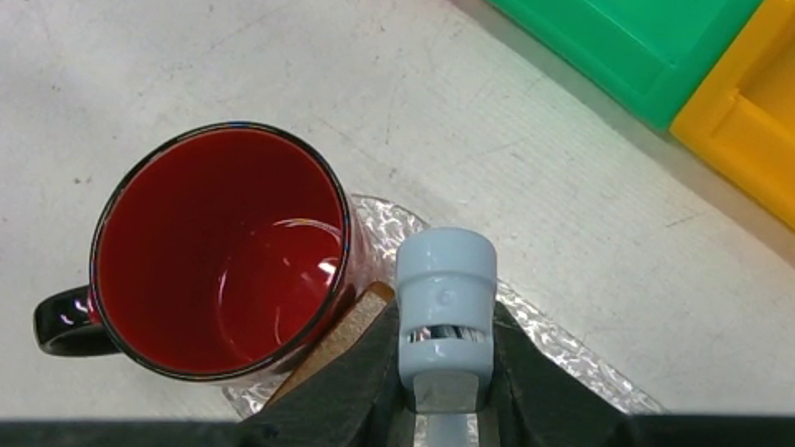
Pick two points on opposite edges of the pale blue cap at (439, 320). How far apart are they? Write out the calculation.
True size ≈ 1.3 cm
Edge pixels: (399, 320), (492, 320)
Size in the image = 492 - 399 = 93 px
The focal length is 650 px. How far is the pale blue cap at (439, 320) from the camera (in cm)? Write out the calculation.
Depth = focal length · true size / size in the image = 650 · 1.3 / 93 = 9.1 cm
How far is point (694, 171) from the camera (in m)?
0.295
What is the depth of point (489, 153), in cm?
30.8
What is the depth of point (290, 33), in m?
0.341
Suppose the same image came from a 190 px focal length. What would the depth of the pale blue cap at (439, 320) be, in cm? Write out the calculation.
Depth = focal length · true size / size in the image = 190 · 1.3 / 93 = 2.7 cm
